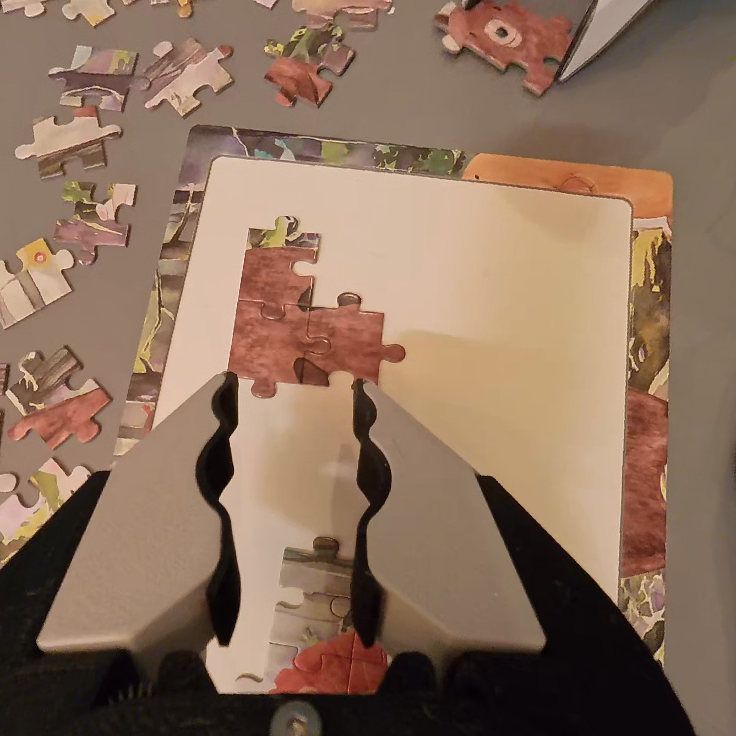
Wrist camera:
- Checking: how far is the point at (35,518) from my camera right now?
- 0.152 metres
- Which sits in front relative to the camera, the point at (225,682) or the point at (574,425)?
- The point at (225,682)
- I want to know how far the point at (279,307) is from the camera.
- 0.192 metres
